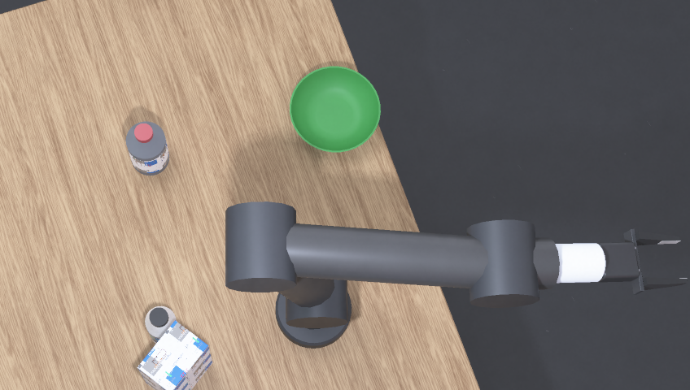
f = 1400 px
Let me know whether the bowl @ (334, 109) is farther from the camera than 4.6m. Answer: no
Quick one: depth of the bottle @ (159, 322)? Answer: 2.23m
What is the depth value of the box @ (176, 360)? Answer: 2.17m
